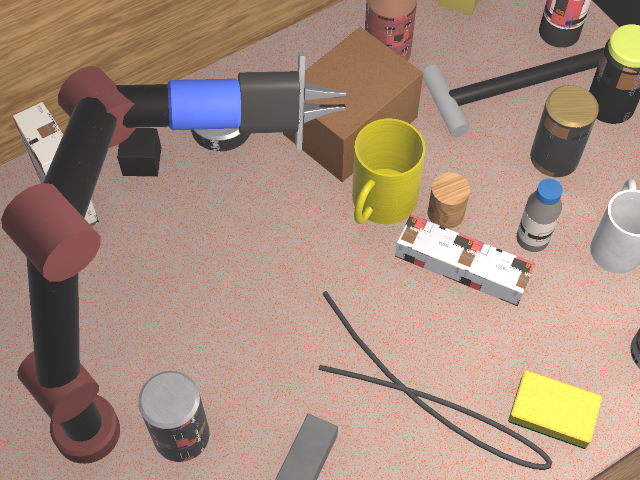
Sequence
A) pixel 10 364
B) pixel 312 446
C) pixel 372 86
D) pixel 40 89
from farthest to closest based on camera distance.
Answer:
pixel 40 89
pixel 372 86
pixel 10 364
pixel 312 446

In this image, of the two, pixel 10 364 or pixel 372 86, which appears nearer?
pixel 10 364

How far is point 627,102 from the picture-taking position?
1.39 m

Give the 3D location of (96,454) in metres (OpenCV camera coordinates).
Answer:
(-0.254, 0.244, 1.183)

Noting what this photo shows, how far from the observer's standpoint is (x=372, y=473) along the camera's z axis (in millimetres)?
1197

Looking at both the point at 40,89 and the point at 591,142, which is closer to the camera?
the point at 591,142

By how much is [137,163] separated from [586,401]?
642 mm

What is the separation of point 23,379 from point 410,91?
2.036 ft

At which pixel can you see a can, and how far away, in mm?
(174, 415), 1103 mm

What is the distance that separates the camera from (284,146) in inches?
56.02

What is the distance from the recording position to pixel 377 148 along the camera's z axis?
1.35 meters

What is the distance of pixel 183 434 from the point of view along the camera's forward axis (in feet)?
3.69

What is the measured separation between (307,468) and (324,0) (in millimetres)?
909

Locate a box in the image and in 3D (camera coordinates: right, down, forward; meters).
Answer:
[366,100], at (0.060, -0.180, 1.338)

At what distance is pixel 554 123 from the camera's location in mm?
1304

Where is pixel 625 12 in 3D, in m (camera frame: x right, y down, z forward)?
(0.485, -0.361, 1.651)

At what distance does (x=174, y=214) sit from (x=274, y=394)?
28.7cm

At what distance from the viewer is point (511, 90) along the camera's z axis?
1.46 meters

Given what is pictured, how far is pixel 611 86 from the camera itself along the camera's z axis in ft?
4.51
